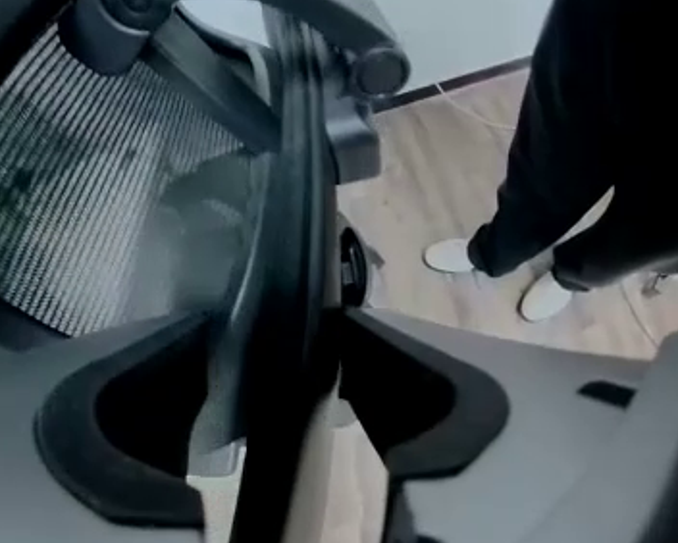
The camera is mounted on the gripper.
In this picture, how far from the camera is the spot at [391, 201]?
about 1226 mm

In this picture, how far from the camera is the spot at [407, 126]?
about 1297 mm

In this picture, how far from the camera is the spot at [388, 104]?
about 1322 mm

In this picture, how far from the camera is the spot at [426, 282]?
about 1113 mm

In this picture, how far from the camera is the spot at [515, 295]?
about 1026 mm

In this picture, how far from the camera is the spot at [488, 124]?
about 1198 mm

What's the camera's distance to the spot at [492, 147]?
about 1171 mm

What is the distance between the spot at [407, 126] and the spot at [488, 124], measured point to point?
about 383 mm

